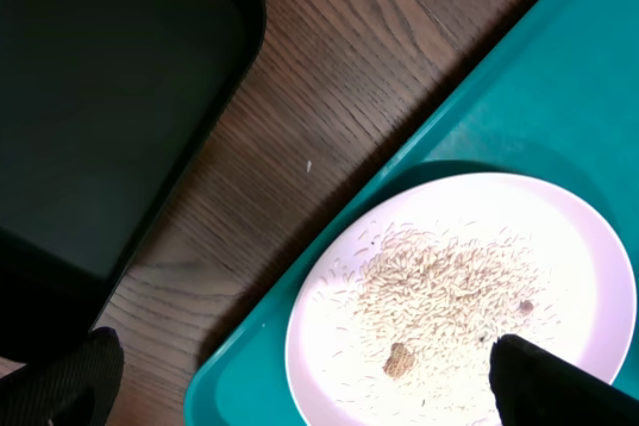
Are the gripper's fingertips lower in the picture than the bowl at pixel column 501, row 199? yes
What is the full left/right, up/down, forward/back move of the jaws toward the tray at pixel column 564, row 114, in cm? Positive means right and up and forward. +12.7, +3.2, +12.1
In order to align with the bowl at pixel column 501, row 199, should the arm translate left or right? right
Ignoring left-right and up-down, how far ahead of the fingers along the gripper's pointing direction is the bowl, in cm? 10.5
